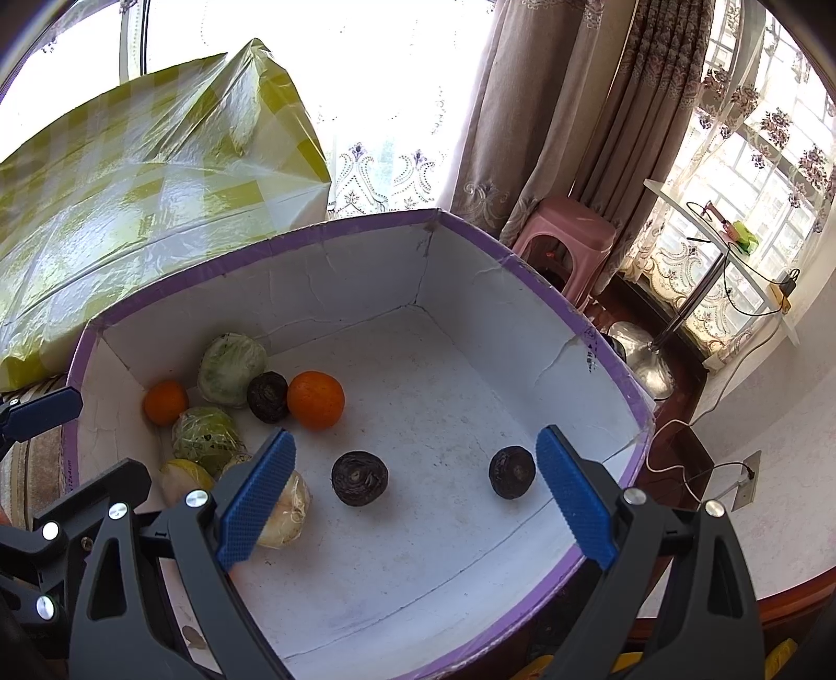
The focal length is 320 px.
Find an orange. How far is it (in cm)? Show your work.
Location: (314, 395)
Endpoints: (315, 371), (315, 429)
Size in the image = 429 - 371 = 58 px
True size ≈ 4.3 cm
Depth = focal length · true size / size in the image = 320 · 4.3 / 58 = 23.7 cm
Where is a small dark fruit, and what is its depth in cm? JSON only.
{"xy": [358, 473], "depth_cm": 20.5}
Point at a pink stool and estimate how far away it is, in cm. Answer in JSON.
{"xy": [579, 227], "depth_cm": 87.3}
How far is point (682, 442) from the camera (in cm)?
95.8
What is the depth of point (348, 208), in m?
1.054
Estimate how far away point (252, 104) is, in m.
0.254
